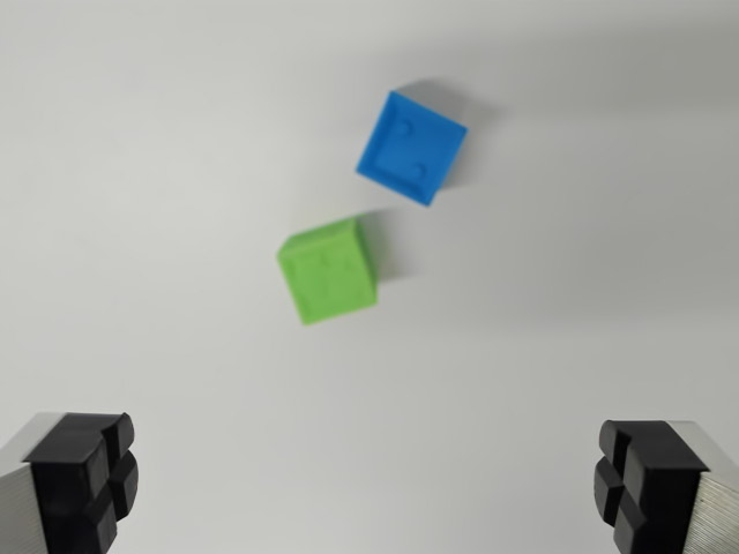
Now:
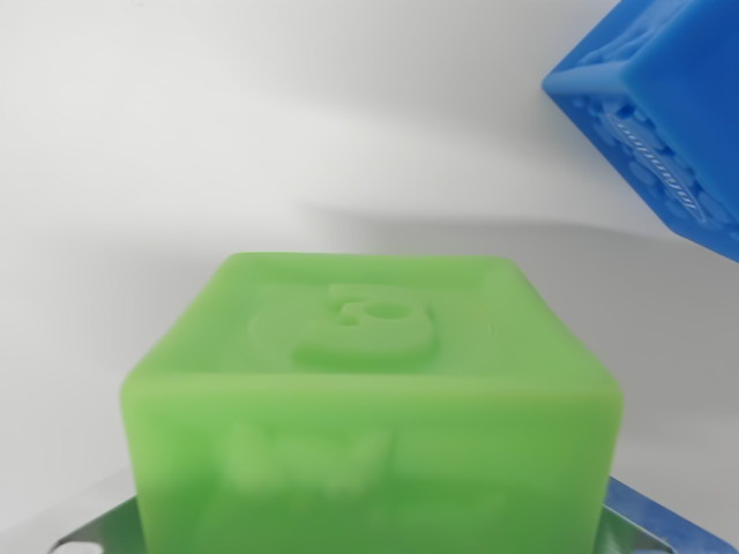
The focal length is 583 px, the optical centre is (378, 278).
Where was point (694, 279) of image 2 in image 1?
[439, 208]
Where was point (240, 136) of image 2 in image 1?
[269, 211]
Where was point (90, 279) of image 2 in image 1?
[235, 275]
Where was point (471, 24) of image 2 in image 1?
[329, 153]
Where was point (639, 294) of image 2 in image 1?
[423, 220]
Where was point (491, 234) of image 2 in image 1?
[363, 216]
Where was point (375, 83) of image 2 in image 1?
[306, 180]
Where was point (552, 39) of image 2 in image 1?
[357, 148]
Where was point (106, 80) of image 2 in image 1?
[223, 208]
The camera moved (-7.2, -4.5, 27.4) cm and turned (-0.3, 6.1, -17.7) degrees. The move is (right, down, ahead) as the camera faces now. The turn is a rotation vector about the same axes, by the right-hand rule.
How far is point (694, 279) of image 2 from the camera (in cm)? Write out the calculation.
Same point in image 1: (439, 208)
Lens distortion: small
Corrected for the turn = (439, 208) rotated by (0.3, -6.1, 17.7) degrees = (396, 218)
Disparity in x = 396 - 694 = -298 px
Pixels from centre = 396 - 378 = 18 px
Depth = (focal length * move right - pixels from centre * move ahead) / disparity = (583 * (-7.2) - 18 * 27.4) / (-298) = (-4197.6 - 493.2) / (-298) = -4690.8 / (-298) = 15.7 cm
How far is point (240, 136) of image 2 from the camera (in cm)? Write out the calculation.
Same point in image 1: (269, 211)
Lens distortion: small
Corrected for the turn = (269, 211) rotated by (0.3, -6.1, 17.7) degrees = (231, 166)
Disparity in y = 166 - 136 = 30 px
Pixels from centre = 166 - 278 = -112 px
Depth = (focal length * move down - pixels from centre * move ahead) / disparity = (583 * (-4.5) - (-112) * 27.4) / 30 = (-2623.5 - (-3068.8)) / 30 = 445.3 / 30 = 14.8 cm
